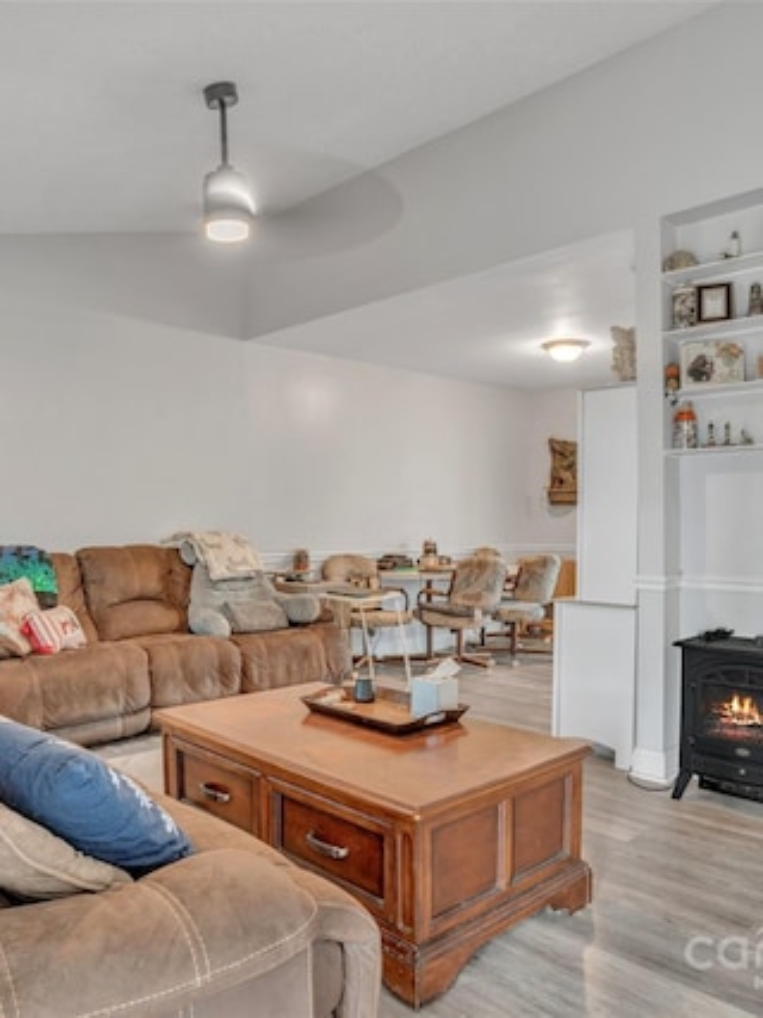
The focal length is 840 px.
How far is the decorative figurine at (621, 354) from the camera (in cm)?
423.8
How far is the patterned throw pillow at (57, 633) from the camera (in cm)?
438.7
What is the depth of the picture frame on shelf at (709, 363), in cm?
358.0
